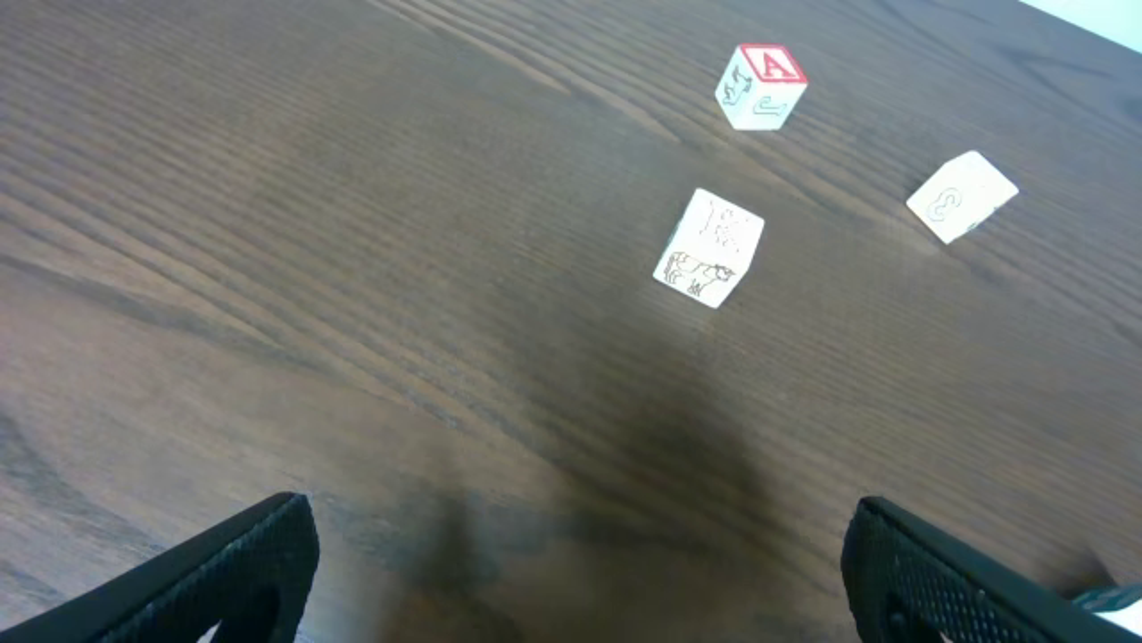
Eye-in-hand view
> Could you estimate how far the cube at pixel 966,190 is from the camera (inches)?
~11.0 in
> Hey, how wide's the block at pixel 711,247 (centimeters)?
~3.1 cm
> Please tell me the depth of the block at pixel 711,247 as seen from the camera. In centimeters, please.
~21.9 cm
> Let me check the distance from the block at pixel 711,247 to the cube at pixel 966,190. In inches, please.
~6.2 in
